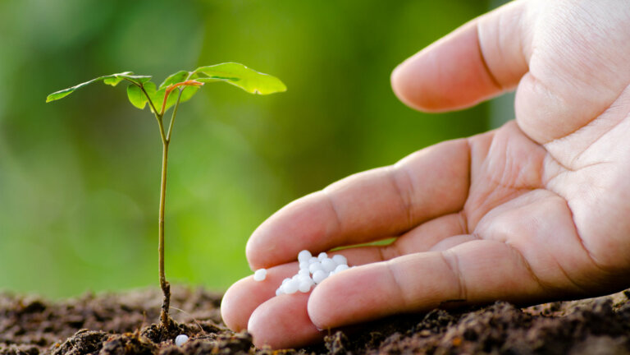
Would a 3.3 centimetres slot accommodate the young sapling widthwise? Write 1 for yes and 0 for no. 0
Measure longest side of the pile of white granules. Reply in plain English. That's around 3.0 centimetres.
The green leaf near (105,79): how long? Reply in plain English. 3.0 centimetres, roughly.
